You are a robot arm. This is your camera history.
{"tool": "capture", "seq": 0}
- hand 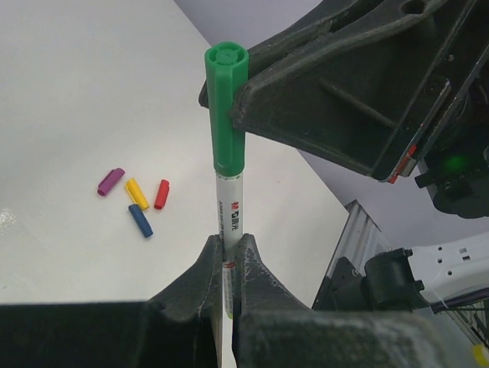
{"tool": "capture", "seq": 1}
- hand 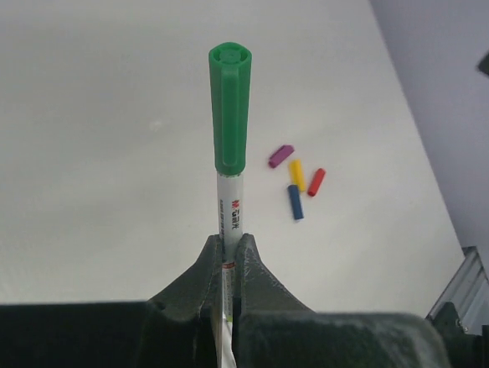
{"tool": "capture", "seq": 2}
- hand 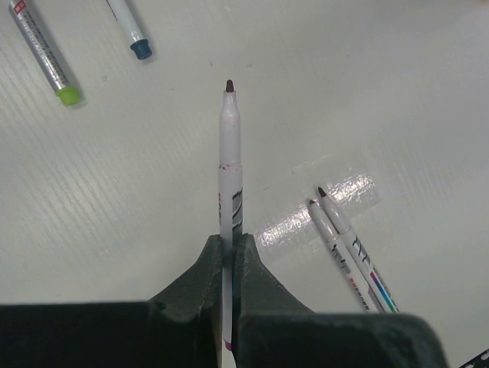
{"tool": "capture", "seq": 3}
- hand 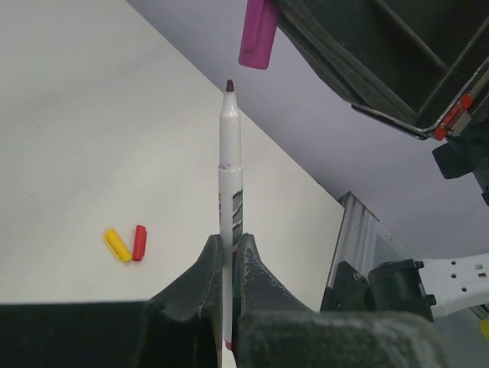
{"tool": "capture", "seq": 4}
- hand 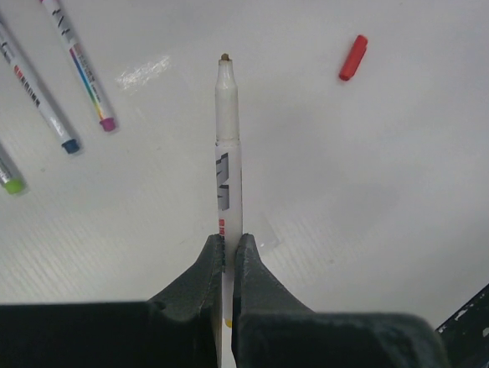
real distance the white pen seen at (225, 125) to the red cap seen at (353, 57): 222 millimeters
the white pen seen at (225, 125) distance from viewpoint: 120 millimeters
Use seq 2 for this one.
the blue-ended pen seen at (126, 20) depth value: 174 millimeters
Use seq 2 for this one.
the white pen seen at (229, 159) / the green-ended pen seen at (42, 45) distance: 124 millimeters
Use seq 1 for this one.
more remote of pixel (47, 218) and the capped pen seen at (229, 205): pixel (47, 218)
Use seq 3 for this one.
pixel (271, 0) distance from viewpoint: 104 millimeters
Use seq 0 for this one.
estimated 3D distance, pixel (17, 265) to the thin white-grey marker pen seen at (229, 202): 264 millimeters
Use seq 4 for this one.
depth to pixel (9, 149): 234 millimeters
